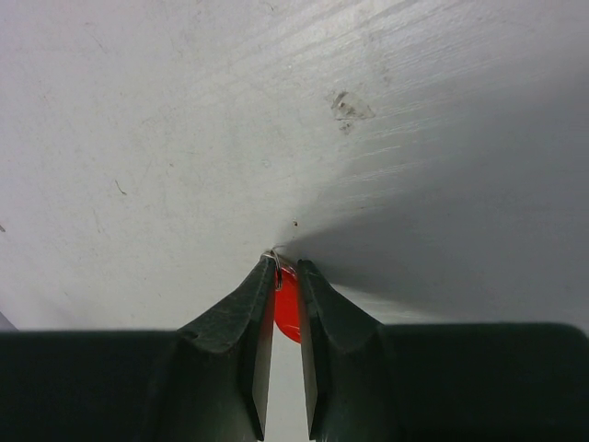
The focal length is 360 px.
### checking depth order, the surface at (104, 362) or the surface at (295, 91) nearer the camera?
The surface at (104, 362).

### how far away is the surface at (200, 88) from the camera in this shot
0.128 m.

### Between the surface at (386, 49) and the surface at (351, 261), how much farther out is the latter?
0.046 m.

### distance from camera to the surface at (242, 351)?
0.060 m.

